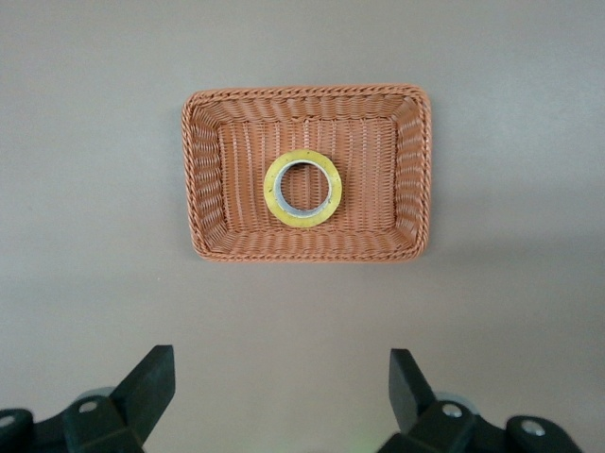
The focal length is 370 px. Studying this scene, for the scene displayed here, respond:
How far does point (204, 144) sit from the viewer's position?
54.9cm

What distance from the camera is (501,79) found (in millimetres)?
537

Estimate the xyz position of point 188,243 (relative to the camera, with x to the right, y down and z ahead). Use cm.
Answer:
(-19.5, 2.2, 61.0)

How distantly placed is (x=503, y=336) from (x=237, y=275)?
0.452 meters

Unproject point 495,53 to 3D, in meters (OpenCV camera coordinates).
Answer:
(0.278, -0.260, 0.531)

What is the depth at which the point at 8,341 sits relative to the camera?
662 millimetres

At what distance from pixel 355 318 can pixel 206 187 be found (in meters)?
0.322

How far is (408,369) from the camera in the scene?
129 millimetres

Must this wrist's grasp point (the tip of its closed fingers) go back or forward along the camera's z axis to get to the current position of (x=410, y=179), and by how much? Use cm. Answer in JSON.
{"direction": "forward", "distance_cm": 36.7}

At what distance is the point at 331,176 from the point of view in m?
0.520

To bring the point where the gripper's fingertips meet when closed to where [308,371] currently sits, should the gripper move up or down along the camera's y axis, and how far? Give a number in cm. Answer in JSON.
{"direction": "down", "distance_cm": 18.3}

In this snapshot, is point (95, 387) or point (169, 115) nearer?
point (169, 115)

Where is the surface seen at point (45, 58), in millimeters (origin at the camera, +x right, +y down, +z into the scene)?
(-409, -271, 572)

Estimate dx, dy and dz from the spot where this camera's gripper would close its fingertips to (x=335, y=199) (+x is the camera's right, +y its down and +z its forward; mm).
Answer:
(53, -107, 360)

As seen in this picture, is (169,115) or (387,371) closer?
(169,115)

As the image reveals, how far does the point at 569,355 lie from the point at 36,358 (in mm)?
931

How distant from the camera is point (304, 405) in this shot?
0.646 metres

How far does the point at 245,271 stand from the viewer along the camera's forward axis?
61.2cm

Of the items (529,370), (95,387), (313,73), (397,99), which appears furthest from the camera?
(95,387)

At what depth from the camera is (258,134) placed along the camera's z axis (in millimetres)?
566

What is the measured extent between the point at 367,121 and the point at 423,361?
40.8 cm

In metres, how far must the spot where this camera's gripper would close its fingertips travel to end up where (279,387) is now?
0.526

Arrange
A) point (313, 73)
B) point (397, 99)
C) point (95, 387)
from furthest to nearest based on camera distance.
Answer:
point (95, 387) → point (313, 73) → point (397, 99)

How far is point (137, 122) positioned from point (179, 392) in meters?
0.474

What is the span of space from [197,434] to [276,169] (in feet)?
1.680

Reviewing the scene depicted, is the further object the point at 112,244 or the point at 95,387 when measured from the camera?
the point at 95,387

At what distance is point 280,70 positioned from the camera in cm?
55.5
